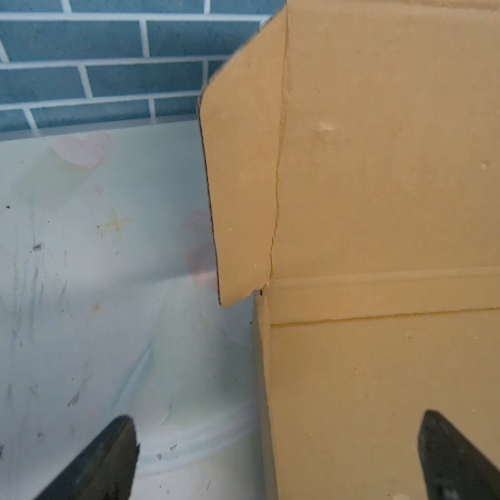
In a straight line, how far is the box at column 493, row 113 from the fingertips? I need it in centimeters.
The gap between the jaw tips and the box at column 493, row 113 is about 17.0 cm.
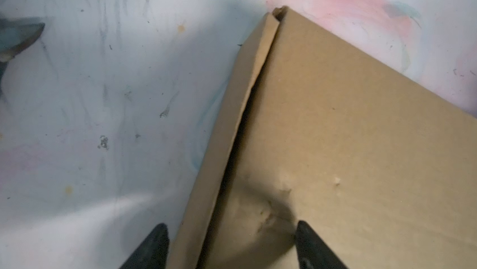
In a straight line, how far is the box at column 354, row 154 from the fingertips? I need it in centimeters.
The gap between the jaw tips and the box is about 7.8 cm.
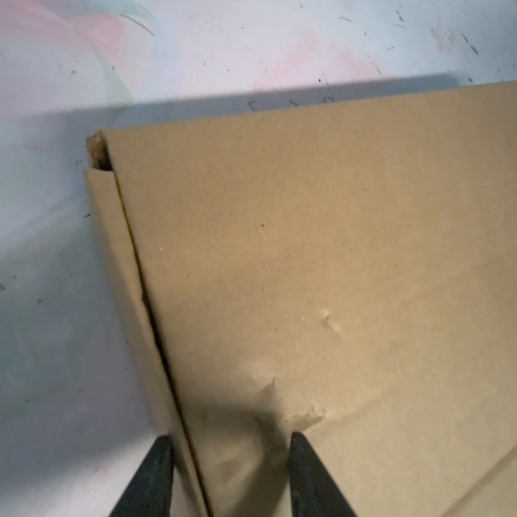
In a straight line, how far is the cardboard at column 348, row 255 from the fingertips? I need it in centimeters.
The gap between the jaw tips and the cardboard is about 8.1 cm.
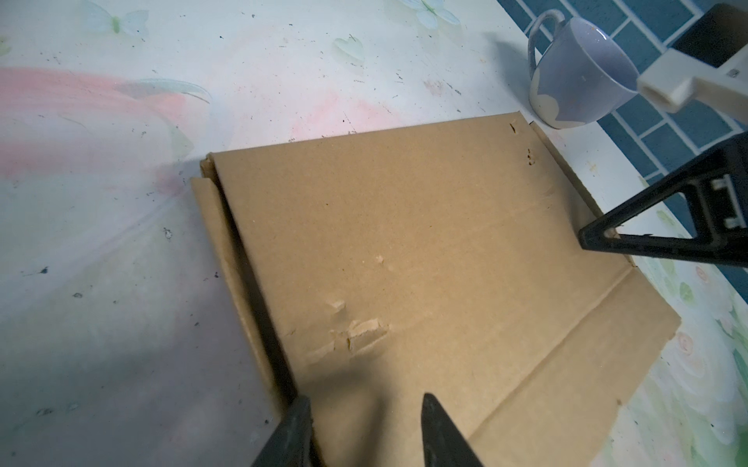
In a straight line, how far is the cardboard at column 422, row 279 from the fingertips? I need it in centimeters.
The gap between the jaw tips and the cardboard is about 7.1 cm.
